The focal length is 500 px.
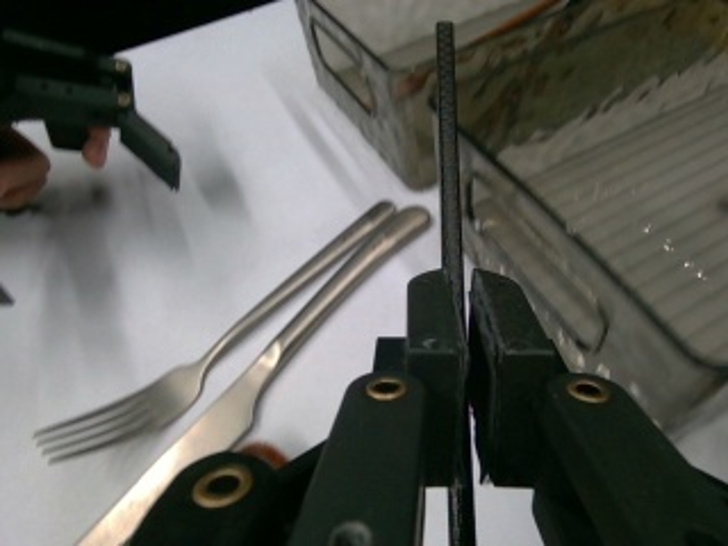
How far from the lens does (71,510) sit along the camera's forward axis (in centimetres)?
20.9

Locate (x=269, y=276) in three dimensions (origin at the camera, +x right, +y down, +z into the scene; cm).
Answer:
(-4.9, 0.2, 26.6)

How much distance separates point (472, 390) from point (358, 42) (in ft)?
0.691

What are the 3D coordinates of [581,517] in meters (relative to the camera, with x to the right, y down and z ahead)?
(0.027, 0.031, 0.059)

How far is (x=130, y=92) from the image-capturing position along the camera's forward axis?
10.89 inches

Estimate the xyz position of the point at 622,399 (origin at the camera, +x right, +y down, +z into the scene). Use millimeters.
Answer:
(35, 17, 63)

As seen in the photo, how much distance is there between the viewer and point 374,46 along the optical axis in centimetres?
37.4

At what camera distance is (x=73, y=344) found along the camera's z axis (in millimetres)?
263

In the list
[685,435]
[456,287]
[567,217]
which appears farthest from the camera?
[567,217]

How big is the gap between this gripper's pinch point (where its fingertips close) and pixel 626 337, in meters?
0.070

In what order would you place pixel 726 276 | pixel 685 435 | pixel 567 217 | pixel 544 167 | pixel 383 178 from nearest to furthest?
pixel 685 435, pixel 726 276, pixel 567 217, pixel 544 167, pixel 383 178

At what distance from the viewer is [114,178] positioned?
345 millimetres

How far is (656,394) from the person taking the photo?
0.475 feet

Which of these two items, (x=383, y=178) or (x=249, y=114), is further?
(x=249, y=114)

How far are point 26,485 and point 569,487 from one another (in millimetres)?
238

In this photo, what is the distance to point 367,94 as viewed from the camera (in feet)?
0.902

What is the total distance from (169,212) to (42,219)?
8.7 centimetres

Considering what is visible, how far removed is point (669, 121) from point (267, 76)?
0.946 ft

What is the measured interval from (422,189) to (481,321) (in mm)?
204

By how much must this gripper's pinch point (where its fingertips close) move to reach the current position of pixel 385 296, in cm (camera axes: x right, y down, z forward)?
(-0.8, 0.5, 13.2)

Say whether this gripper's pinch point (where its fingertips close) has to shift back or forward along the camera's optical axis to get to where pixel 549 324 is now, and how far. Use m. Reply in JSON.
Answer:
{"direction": "forward", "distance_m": 0.080}

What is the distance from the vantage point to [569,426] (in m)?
0.060

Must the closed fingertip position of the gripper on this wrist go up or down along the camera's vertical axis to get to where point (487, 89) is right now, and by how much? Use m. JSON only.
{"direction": "up", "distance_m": 0.091}

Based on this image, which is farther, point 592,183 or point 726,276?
point 592,183

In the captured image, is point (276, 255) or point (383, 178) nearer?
point (276, 255)

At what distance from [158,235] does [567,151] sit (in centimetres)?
24.3

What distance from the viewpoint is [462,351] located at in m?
0.073
